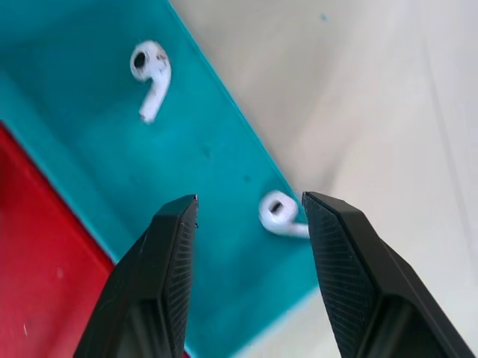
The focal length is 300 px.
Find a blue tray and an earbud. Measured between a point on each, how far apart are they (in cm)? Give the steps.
Blue tray: pixel (80, 158), depth ≈ 13.6 cm
Earbud: pixel (148, 63), depth ≈ 13.1 cm
Offset in the image plane ≈ 5.4 cm
Depth offset = 13.6 - 13.1 = 0.5 cm
Total distance = √(offset in the image plane² + depth offset²) = √(5.4² + 0.5²) = 5.4 cm
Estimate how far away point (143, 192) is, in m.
0.144
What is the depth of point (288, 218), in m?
0.151
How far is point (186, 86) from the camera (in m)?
0.149
